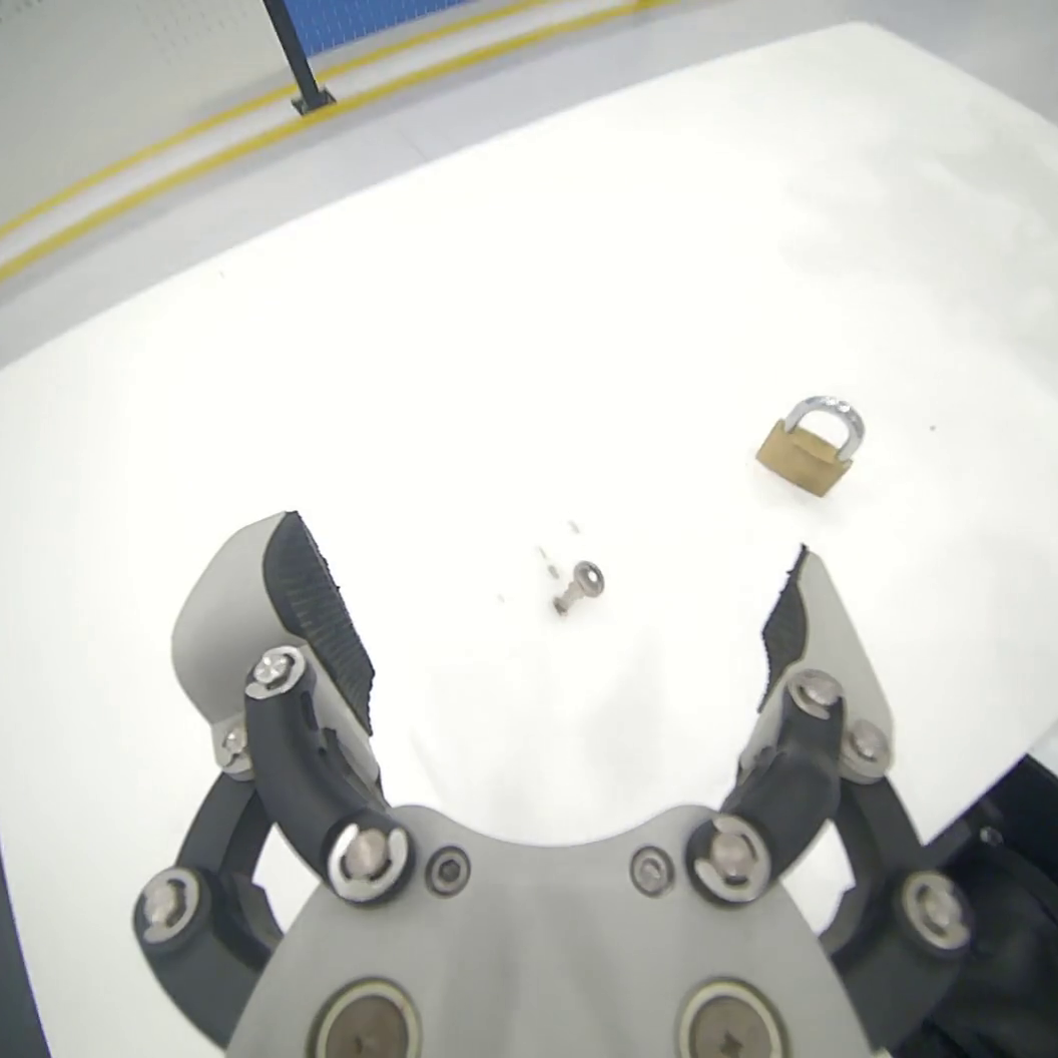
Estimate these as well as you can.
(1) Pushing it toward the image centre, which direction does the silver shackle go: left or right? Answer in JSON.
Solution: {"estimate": "left"}
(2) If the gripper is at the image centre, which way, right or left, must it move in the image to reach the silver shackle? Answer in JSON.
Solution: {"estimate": "right"}
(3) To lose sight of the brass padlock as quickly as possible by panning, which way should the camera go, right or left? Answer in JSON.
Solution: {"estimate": "left"}
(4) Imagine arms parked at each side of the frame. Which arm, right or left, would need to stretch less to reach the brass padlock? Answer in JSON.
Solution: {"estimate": "right"}
